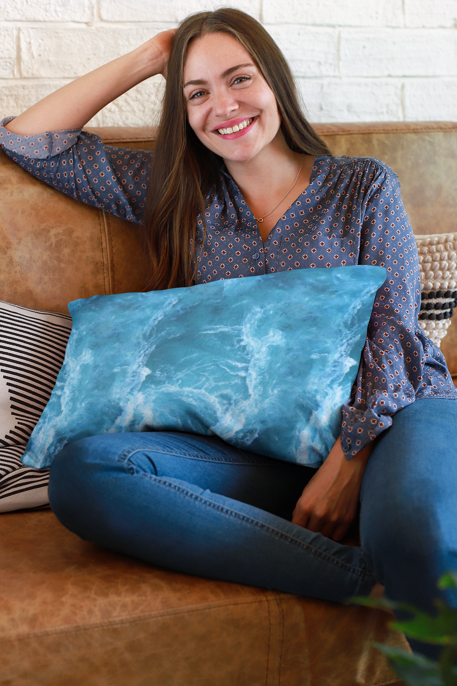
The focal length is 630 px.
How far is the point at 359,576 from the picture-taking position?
799mm

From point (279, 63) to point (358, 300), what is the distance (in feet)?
1.65

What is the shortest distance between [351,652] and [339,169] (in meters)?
0.82

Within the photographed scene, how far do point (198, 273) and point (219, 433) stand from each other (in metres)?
0.36

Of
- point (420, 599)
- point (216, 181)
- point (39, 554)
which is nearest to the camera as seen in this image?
point (420, 599)

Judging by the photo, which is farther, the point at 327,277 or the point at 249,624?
the point at 327,277

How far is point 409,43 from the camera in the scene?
1649 mm

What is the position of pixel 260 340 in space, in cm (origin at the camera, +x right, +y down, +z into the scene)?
(5, 0, 97)

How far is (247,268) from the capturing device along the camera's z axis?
115 centimetres

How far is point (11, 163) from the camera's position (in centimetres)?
123

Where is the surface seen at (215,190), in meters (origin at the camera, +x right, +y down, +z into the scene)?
(-0.03, -0.30, 1.25)

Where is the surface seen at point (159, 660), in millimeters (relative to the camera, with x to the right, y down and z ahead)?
(-81, 370, 740)

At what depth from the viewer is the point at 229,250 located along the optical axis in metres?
1.17

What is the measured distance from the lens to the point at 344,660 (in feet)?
2.66

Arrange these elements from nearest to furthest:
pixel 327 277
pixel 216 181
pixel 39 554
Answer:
1. pixel 39 554
2. pixel 327 277
3. pixel 216 181

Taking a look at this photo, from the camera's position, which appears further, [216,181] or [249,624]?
[216,181]

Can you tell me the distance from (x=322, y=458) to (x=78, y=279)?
61cm

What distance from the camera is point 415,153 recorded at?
1399mm

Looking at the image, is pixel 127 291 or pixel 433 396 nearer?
pixel 433 396

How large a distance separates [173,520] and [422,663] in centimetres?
43

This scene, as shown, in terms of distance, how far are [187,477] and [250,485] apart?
110 millimetres

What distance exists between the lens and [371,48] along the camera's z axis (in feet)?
5.34

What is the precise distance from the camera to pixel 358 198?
3.68 ft
